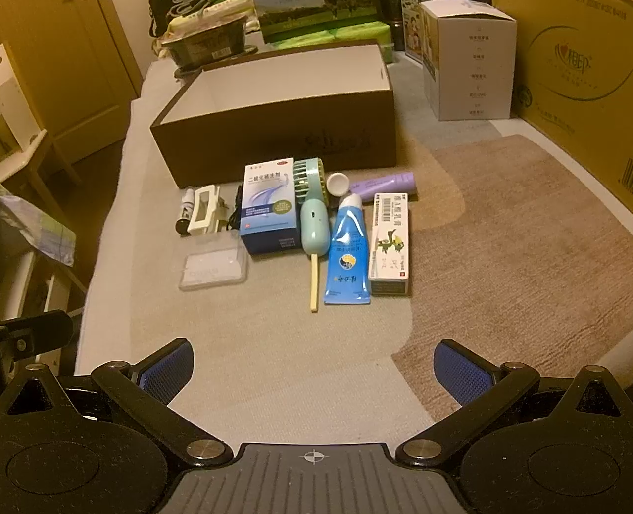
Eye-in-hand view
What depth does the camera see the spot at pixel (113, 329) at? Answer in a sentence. The spot at pixel (113, 329) lies at roughly 39.6 cm from the camera.
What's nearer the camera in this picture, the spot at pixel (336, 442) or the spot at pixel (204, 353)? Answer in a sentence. Looking at the spot at pixel (336, 442) and the spot at pixel (204, 353), the camera sits closer to the spot at pixel (336, 442).
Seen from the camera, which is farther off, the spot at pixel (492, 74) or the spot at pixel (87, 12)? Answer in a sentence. Checking the spot at pixel (492, 74) against the spot at pixel (87, 12), the farther from the camera turns out to be the spot at pixel (87, 12).
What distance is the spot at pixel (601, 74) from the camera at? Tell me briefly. The spot at pixel (601, 74) sits 33.3 cm from the camera.
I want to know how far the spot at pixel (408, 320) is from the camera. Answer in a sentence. The spot at pixel (408, 320) lies at roughly 34.6 cm from the camera.
